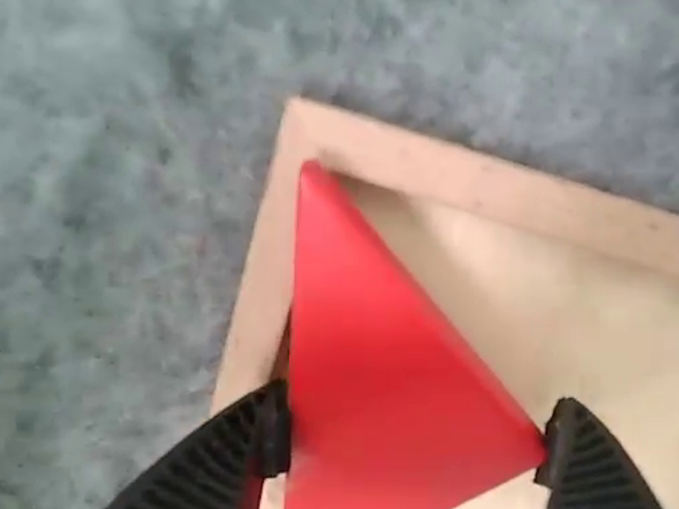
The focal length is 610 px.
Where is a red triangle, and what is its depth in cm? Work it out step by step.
Pixel: (410, 427)
Edges: (290, 375), (499, 382)
Apparent size = √((499 − 290)² + (382 − 375)²) = 209 px
True size ≈ 3.8 cm
Depth = focal length × true size / apparent size = 610 × 3.8 / 209 = 11.1 cm
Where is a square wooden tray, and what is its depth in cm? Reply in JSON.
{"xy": [624, 306], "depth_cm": 12.4}
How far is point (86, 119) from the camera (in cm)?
11.6
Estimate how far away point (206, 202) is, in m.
0.121
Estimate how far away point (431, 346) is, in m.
0.108
